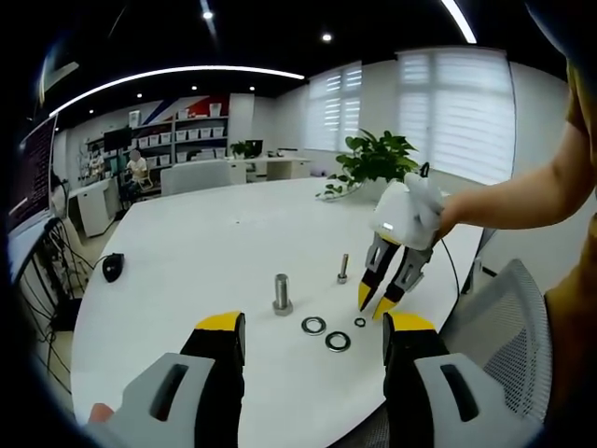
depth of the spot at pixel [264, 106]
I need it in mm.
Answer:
Approximately 4893 millimeters.
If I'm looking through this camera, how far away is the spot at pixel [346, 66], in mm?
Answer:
Depth: 2955 millimeters.
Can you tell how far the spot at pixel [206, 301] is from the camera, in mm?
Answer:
About 288 millimeters.
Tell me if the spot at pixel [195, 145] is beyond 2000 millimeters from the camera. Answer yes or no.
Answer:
yes
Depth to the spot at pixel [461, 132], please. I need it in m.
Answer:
It's about 1.75 meters away.
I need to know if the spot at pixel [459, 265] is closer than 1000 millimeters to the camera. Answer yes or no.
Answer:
yes
